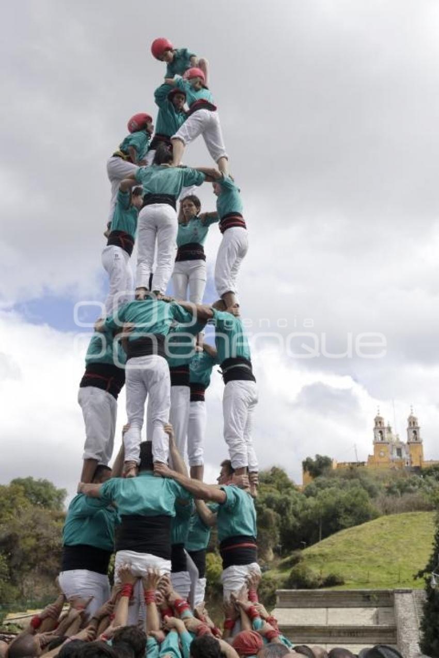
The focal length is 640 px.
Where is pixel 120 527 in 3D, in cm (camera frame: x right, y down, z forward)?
(-109, 218, 707)

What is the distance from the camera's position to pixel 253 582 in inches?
301

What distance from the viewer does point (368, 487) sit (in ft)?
153

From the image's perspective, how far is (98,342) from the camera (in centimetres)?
884

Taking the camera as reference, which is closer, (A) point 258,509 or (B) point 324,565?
(B) point 324,565

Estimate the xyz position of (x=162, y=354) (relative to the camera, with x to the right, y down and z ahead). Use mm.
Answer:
(-709, 317, 8078)

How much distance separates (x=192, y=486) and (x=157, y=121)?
6947 millimetres

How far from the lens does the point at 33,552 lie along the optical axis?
101ft

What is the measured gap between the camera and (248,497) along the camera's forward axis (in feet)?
26.4

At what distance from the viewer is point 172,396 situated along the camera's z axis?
352 inches

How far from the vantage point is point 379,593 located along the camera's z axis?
20.8 meters

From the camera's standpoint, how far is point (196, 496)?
736 cm

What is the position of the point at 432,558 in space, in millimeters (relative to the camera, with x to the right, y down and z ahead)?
(6301, 6782, 19047)

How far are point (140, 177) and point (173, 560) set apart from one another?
17.3ft

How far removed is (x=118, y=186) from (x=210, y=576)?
53.1ft

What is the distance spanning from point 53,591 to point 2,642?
26.3 m

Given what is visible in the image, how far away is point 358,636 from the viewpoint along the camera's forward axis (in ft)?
59.4

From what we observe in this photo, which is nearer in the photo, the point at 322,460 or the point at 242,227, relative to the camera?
the point at 242,227

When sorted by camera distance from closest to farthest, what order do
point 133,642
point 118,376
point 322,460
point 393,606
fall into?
point 133,642
point 118,376
point 393,606
point 322,460

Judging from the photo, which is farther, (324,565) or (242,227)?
(324,565)

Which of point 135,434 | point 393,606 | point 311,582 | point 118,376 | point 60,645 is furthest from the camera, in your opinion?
point 311,582

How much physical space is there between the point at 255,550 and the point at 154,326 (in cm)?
301

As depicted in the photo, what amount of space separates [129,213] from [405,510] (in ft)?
109
